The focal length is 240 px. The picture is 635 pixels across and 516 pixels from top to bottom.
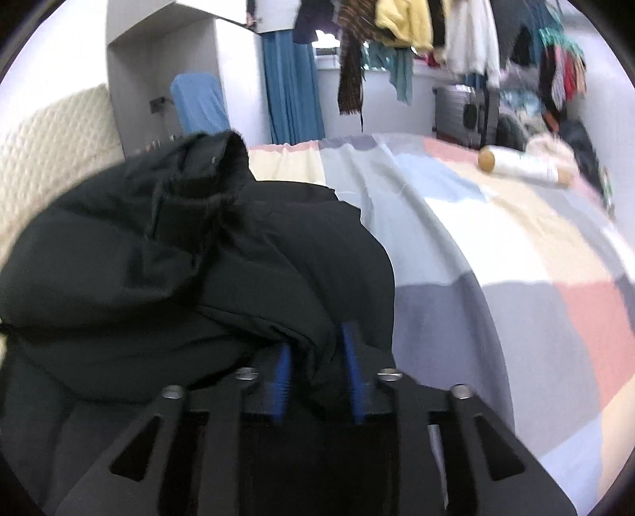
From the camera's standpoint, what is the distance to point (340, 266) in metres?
0.123

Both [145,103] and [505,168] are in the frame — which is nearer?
[505,168]

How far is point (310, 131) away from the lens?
171.8 cm

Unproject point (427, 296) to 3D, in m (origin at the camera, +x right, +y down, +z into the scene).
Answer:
(0.097, 0.028, 0.193)

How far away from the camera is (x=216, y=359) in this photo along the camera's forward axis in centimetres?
9.3

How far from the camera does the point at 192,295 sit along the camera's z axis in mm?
98

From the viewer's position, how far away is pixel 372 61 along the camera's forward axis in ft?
3.765

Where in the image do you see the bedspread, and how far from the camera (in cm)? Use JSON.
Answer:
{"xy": [496, 278], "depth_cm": 19.8}

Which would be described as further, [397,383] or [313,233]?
[313,233]

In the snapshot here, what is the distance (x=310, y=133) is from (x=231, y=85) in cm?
82.8

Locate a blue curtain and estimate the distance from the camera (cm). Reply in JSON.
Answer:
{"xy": [292, 87], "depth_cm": 146.1}

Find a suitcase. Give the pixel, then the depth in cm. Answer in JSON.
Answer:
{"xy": [460, 107], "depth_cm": 113.8}

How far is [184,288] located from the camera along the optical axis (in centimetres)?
9.5

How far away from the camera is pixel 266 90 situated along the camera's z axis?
1.461m

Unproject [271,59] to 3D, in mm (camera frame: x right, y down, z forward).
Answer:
(-322, -1513, 1311)

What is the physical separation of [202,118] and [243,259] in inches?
40.40

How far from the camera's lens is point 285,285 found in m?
0.105

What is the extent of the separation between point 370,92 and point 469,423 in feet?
6.790

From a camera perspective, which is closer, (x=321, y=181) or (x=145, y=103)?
(x=321, y=181)

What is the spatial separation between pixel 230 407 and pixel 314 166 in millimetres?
468
